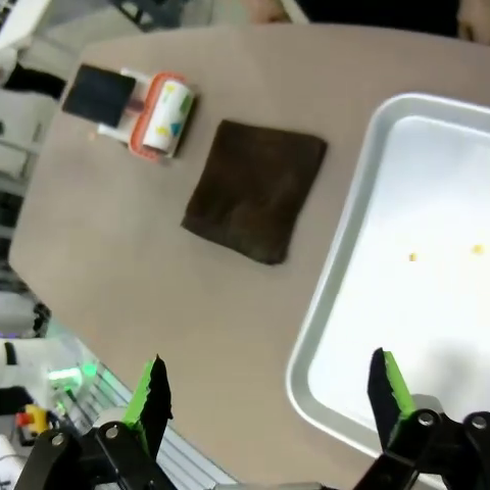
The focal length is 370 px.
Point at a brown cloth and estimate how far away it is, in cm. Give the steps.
Location: (261, 170)
Opposite edges: (230, 247), (274, 130)
Apparent size = sqrt((274 - 230)^2 + (247 - 130)^2) = 125 px
Real size: about 15.4 cm
Distance from the camera = focal length * real size / apparent size = 370 * 15.4 / 125 = 45.6 cm
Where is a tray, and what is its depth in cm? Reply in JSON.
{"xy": [427, 252], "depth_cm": 31.2}
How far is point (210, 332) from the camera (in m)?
0.457
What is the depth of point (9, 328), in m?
2.141
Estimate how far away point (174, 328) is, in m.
0.494
